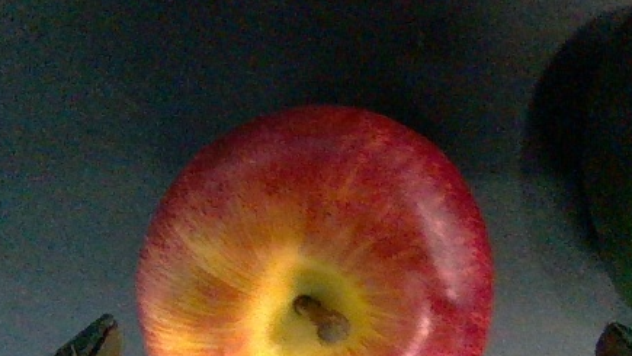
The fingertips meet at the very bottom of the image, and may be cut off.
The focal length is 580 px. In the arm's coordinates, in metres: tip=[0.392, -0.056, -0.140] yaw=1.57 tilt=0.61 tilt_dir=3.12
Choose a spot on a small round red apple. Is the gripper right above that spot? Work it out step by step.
Small round red apple: pixel (314, 285)
Spot straight below the gripper: (353, 335)
Error right in the image ≈ -0.007 m
Error up in the image ≈ 0.009 m
Image right, in the arm's axes = (cos(yaw), sin(yaw)) = (cos(1.57), sin(1.57)) = (0.001, 1.000)
Image up, in the arm's axes = (-sin(yaw), cos(yaw)) = (-1.000, 0.001)
Move = error right * image right + error up * image up = -0.007 * (0.001, 1.000) + 0.009 * (-1.000, 0.001) = (-0.009, -0.007) m
New position = tip + move = (0.392, -0.056) + (-0.009, -0.007) = (0.383, -0.063) m
Distance to move = sqrt((-0.009)^2 + (-0.007)^2) = 0.011 m
Lined up (within 0.02 m)? 0.011 < 0.02, so yes
